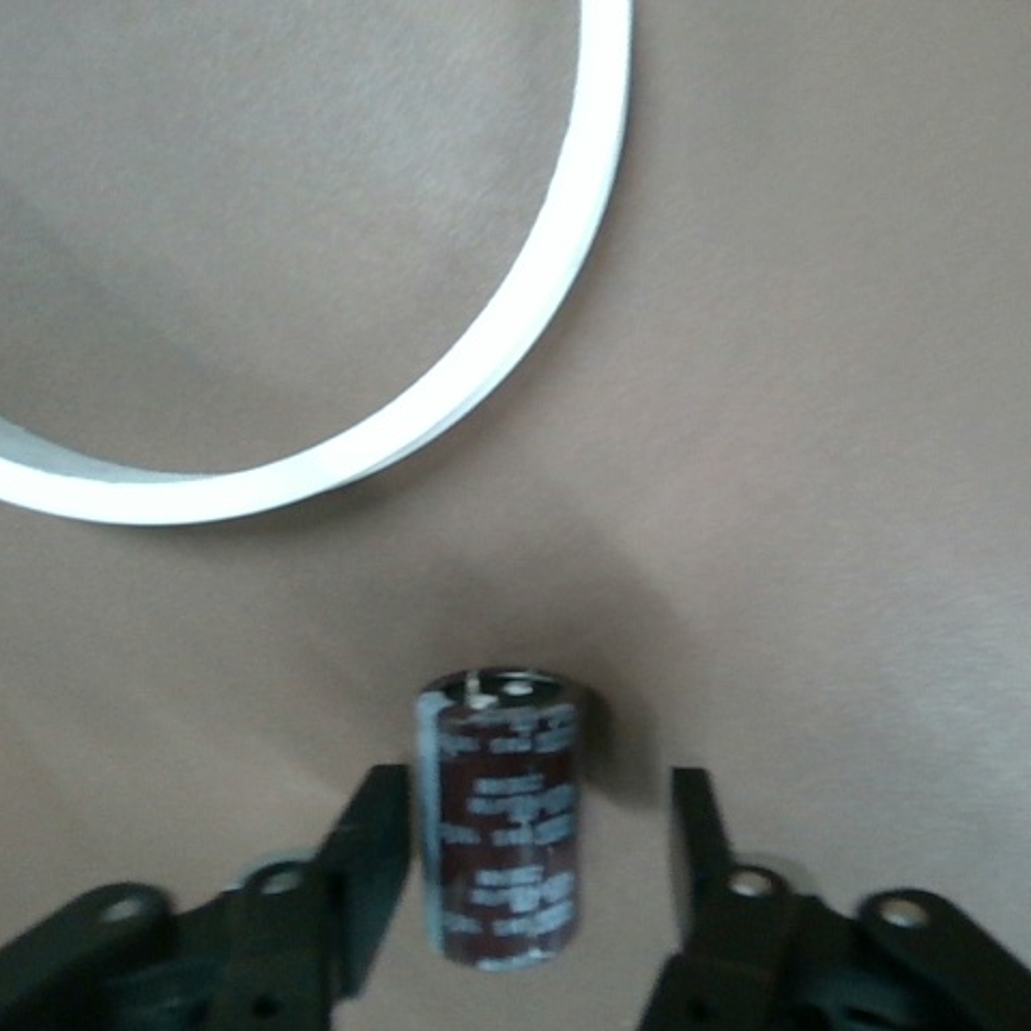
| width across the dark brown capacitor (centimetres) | 2.8 |
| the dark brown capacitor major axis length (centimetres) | 5.1 |
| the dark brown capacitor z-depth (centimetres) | 14.1 |
